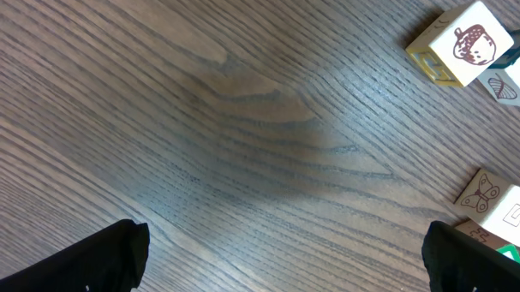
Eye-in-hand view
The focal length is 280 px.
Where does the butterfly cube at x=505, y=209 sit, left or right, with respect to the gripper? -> The lateral correction needed for the butterfly cube at x=505, y=209 is to the right.
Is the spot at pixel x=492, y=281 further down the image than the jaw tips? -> Yes.
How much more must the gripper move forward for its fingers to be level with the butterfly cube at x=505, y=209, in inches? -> Along the gripper's pointing direction, the butterfly cube at x=505, y=209 lies ahead of the fingertips by 2.1 in.
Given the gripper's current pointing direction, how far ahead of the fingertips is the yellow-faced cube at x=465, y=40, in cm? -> Moving straight along its axis, the tool tip reaches the level of the yellow-faced cube at x=465, y=40 after 7.5 cm.
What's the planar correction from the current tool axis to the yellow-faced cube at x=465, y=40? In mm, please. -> The sideways and vertical offset from the gripper's axis to the yellow-faced cube at x=465, y=40 is 95 mm right and 56 mm up.
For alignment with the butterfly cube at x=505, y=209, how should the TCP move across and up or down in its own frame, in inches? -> The sideways and vertical offset from the gripper's axis to the butterfly cube at x=505, y=209 is 5.2 in right and 1.3 in down.
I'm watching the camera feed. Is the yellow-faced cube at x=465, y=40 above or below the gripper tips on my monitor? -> In the shot, the yellow-faced cube at x=465, y=40 is above the gripper tips.
